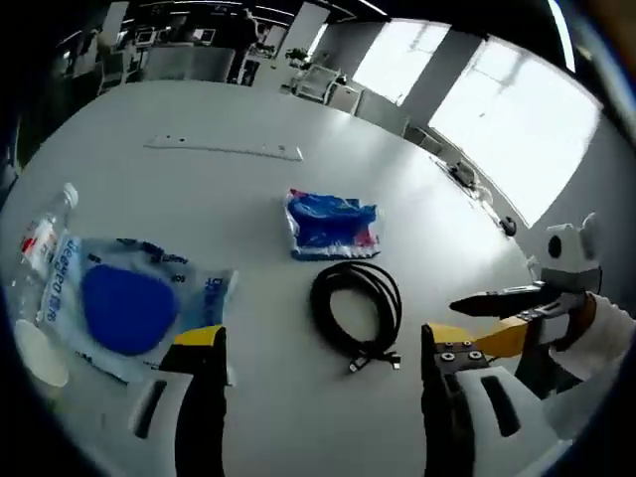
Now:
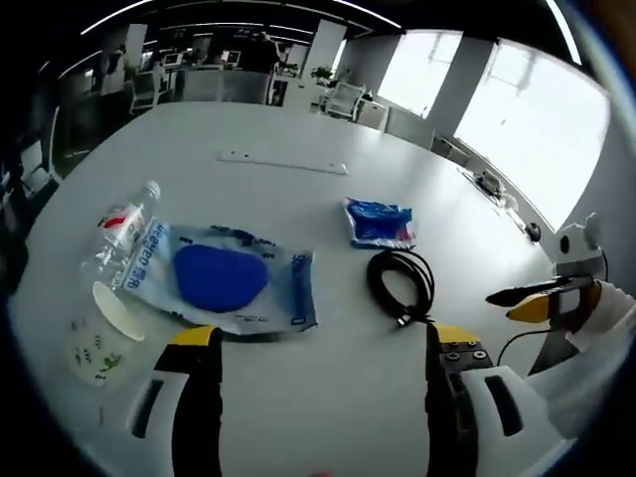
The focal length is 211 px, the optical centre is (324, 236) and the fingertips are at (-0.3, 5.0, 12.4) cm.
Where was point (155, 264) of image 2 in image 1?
[67, 291]
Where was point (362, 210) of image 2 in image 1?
[308, 208]
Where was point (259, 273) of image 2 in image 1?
[166, 304]
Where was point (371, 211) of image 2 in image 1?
[321, 208]
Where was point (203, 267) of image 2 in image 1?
[109, 296]
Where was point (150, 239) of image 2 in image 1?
[61, 261]
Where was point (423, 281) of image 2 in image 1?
[388, 302]
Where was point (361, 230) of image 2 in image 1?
[305, 235]
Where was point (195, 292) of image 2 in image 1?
[102, 330]
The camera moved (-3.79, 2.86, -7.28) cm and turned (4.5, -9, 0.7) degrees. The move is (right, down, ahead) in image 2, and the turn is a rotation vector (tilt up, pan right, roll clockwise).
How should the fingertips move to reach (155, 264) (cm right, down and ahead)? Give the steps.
In image 1: (67, 291)
Lens distortion: too large to triangulate
Estimated depth ≈ 17.4 cm
Right of the camera ≈ -18.5 cm
Down from the camera ≈ 3.1 cm
Offset = (right, down, depth) − fingertips = (-18.5, 3.1, 17.4) − (-0.3, 5.0, 12.4) = (-18.2, -1.9, 5.0) cm
Between the fingers? no
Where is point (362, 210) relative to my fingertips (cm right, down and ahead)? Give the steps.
In image 1: (308, 208)
Lens distortion: small
With the camera's turn undone = (308, 208) rotated by (-4.5, 9, -0.7) degrees = (341, 225)
Shift in x = 341 − 362 = -21 px
Pixels from centre = 341 − 324 = 17 px
Depth = (focal length × move right − pixels from centre × move ahead) / shift = (211 × (-3.79) − 17 × (-7.28)) / (-21) = (-799.69 − (-123.76)) / (-21) = -675.93 / (-21) = 32.2 cm
Right of the camera = (x − centre x) × depth / focal length = (362 − 324) × 32.2 / 211 = 5.8 cm
Down from the camera = (y − centre y) × depth / focal length = (210 − 236) × 32.2 / 211 = -4.0 cm
Offset = (right, down, depth) − fingertips = (5.8, -4.0, 32.2) − (-0.3, 5.0, 12.4) = (6.1, -9.0, 19.8) cm
Between the fingers? no
